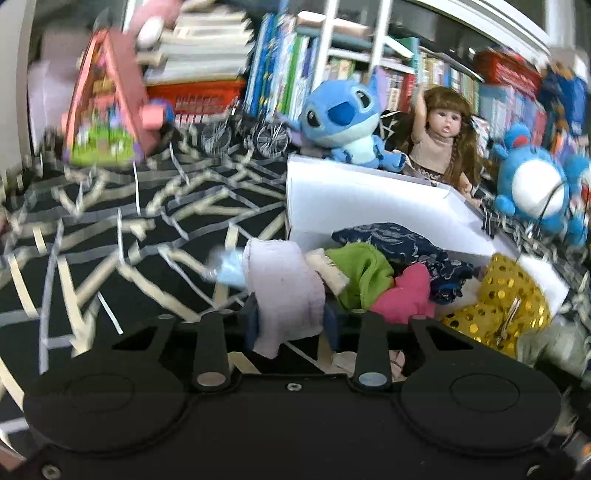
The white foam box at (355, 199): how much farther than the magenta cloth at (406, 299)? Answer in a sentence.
In this image, the white foam box at (355, 199) is behind the magenta cloth at (406, 299) by roughly 22.7 centimetres.
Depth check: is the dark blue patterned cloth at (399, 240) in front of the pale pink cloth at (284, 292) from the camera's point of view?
nope
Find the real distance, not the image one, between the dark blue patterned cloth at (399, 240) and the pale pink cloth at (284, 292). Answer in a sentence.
The segment joining the dark blue patterned cloth at (399, 240) and the pale pink cloth at (284, 292) has a length of 8.9 centimetres.
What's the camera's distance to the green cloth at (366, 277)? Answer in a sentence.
In this image, the depth of the green cloth at (366, 277) is roughly 14.5 centimetres.
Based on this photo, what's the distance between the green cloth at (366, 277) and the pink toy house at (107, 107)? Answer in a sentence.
As the crow flies, the green cloth at (366, 277) to the pink toy house at (107, 107) is 47.0 centimetres.
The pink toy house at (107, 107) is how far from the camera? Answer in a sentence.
The pink toy house at (107, 107) is at a depth of 35.0 centimetres.
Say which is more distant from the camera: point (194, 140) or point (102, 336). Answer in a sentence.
Of point (194, 140) and point (102, 336), the one sitting further away is point (194, 140).
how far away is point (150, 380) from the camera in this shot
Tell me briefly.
Looking through the camera, point (150, 380) is about 5.3 centimetres away.
